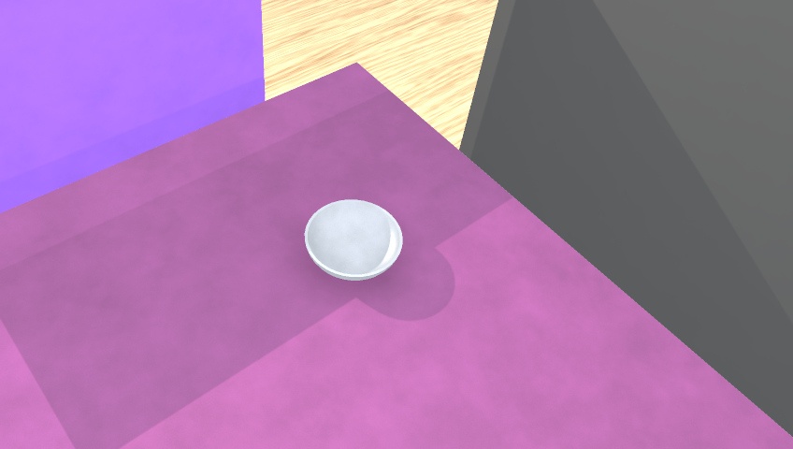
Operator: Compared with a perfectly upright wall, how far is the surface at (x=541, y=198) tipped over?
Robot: roughly 0°
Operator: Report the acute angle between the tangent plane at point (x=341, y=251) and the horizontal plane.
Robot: roughly 0°
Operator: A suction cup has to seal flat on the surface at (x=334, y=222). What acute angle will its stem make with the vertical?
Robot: roughly 45°
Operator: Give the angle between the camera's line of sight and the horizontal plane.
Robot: roughly 50°
